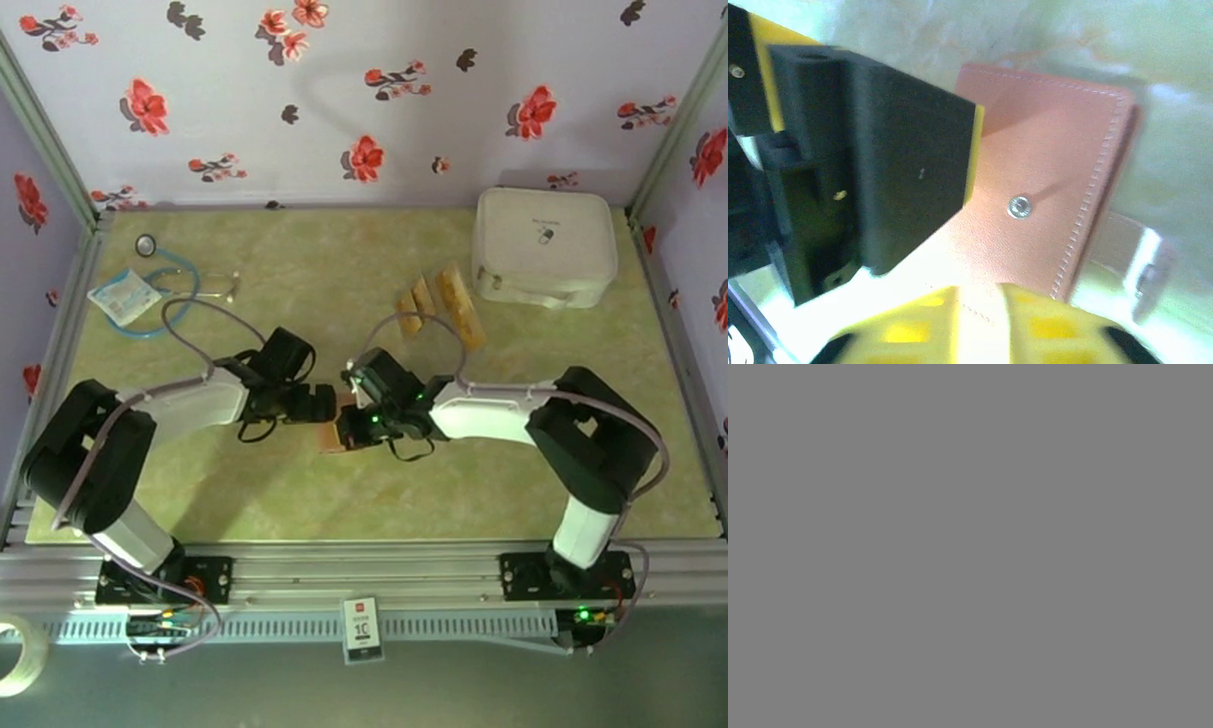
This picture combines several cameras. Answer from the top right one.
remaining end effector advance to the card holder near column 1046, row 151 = 1.8 inches
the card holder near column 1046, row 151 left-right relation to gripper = right
